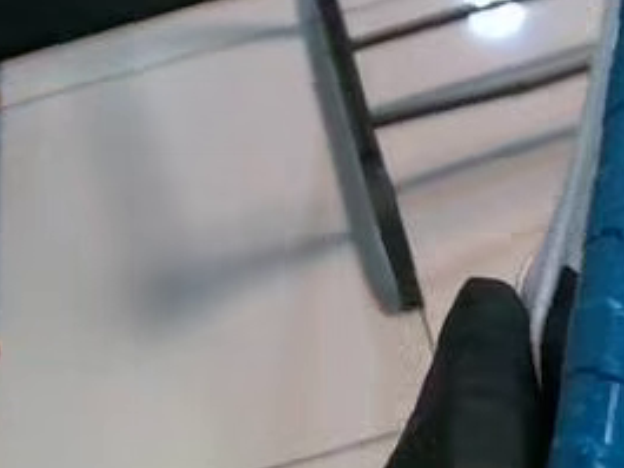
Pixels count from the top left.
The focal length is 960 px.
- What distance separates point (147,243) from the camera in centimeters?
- approx. 105.4 centimeters
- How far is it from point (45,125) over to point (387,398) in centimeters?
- approx. 53.3 centimeters
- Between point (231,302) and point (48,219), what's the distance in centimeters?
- approx. 24.5 centimeters
